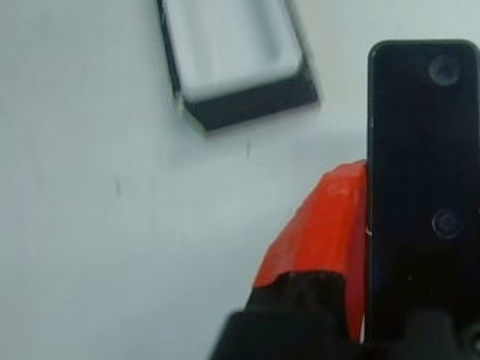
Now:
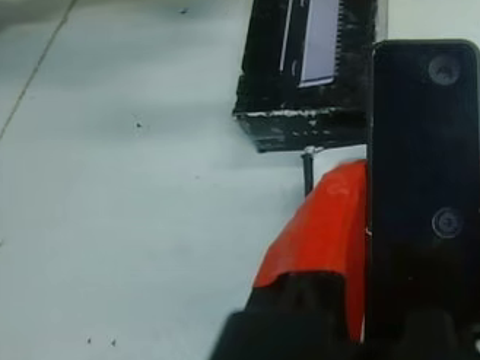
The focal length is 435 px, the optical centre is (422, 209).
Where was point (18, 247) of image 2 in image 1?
out of view
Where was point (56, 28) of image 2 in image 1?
out of view
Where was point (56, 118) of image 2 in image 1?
out of view
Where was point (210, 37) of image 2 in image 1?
out of view
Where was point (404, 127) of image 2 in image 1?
moved
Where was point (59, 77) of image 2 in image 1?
out of view
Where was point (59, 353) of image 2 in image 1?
out of view
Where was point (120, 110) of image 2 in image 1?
out of view
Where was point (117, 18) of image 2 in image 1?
out of view
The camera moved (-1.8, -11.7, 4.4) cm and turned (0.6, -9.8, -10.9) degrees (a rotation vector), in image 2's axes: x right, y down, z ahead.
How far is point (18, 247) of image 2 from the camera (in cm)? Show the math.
Match in image 1: out of view, so can't triangulate
Estimated depth ~ 17.0 cm
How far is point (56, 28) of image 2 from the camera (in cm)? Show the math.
Match in image 1: out of view, so can't triangulate
Estimated depth ~ 22.1 cm
